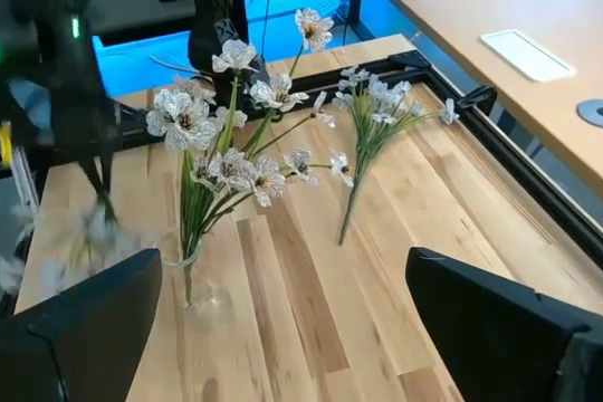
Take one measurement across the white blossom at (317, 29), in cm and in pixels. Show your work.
Actual size ≈ 1.9 cm
Opposite edges: (299, 29), (329, 29)
Size in pixels = 329 − 299 = 30 px
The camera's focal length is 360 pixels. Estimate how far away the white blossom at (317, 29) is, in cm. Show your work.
Depth = focal length × actual size ÷ size in pixels = 360 × 1.9 ÷ 30 = 22.8 cm
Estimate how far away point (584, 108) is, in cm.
59.6
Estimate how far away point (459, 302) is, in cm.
8.4
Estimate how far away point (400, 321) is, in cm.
41.4
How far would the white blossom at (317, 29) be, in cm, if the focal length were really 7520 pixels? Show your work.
Depth = focal length × actual size ÷ size in pixels = 7520 × 1.9 ÷ 30 = 476.3 cm
